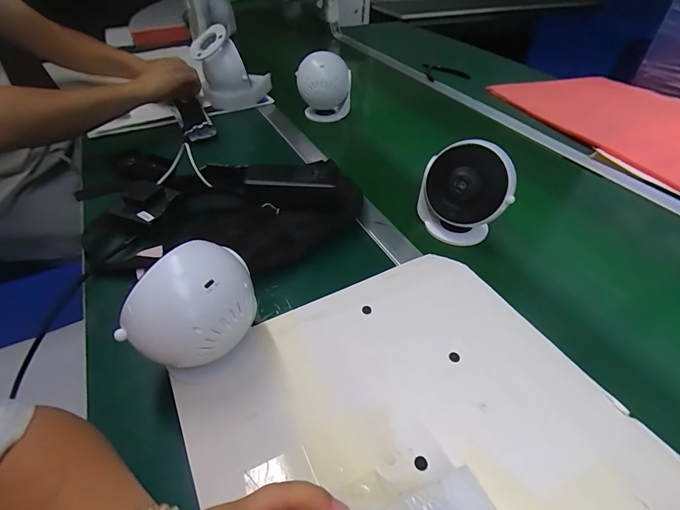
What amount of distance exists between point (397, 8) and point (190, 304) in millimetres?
2137

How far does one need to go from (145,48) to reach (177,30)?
11.05 inches

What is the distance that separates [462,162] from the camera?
1.491 ft

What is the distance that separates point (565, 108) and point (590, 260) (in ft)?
1.638

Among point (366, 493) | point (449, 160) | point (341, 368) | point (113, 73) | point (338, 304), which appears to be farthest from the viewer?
point (113, 73)

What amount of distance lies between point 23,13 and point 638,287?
1.705m

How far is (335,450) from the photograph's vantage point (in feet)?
1.002

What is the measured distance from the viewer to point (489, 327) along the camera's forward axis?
384mm

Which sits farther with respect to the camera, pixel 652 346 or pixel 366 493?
pixel 652 346

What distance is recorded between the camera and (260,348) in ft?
1.234

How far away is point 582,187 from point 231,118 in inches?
39.15

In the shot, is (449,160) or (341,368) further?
(449,160)

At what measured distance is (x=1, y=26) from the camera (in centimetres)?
86.7

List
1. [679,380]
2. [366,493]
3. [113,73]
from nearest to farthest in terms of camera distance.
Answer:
1. [366,493]
2. [113,73]
3. [679,380]

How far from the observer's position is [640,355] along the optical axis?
1.082 meters

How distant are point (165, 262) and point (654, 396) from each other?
1.342 m

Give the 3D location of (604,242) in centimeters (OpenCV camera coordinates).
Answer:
(79.0, -3.6, 110.2)

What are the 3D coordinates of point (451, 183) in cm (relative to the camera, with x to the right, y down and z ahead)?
(13.8, -8.9, 45.8)

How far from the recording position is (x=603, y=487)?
292 mm

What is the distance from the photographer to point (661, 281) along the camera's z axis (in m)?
1.040

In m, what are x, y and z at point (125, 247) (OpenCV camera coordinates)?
(-0.272, -0.010, 0.467)

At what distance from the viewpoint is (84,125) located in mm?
627
